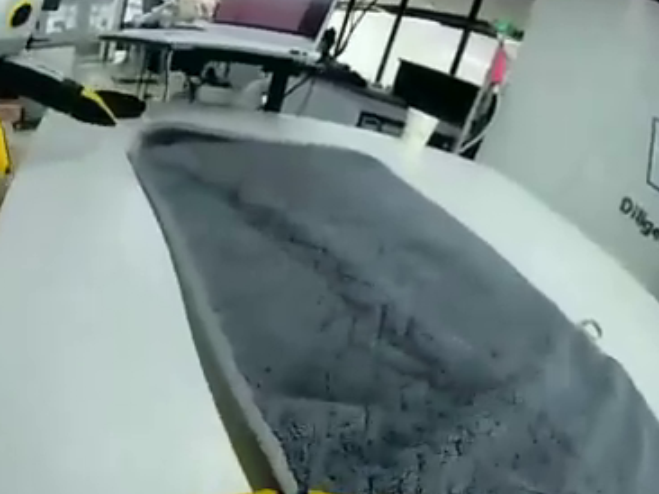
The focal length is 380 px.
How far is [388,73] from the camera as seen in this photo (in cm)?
434.3

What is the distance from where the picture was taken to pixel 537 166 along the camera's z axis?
2482mm

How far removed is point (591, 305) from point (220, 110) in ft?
2.121

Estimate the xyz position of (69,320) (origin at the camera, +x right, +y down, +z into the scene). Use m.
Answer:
(-0.118, 0.029, 0.143)

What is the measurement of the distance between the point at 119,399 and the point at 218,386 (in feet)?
0.134

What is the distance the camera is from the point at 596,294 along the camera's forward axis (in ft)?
1.546

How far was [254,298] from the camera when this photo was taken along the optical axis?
0.192m

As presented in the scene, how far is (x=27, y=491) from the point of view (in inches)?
2.88

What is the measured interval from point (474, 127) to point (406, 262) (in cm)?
275.9

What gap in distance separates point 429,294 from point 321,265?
7.8 centimetres

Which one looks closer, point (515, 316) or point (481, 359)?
point (481, 359)

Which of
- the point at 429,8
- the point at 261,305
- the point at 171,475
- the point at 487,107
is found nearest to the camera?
the point at 171,475

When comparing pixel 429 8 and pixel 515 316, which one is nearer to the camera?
pixel 515 316

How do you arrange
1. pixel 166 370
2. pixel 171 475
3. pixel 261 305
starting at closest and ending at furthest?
pixel 171 475 → pixel 166 370 → pixel 261 305

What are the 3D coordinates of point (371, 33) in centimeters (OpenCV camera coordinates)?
(63.0, -282.0, 443.3)

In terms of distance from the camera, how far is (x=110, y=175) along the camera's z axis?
0.286m

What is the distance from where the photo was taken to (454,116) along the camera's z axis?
3.299 m

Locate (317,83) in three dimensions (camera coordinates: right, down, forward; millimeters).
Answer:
(-48, -1097, 2394)

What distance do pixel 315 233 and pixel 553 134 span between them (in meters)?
2.783

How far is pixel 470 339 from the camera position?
222 millimetres

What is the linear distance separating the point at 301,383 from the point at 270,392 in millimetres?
15

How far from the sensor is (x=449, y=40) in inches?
140.92

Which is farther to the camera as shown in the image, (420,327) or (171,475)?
(420,327)
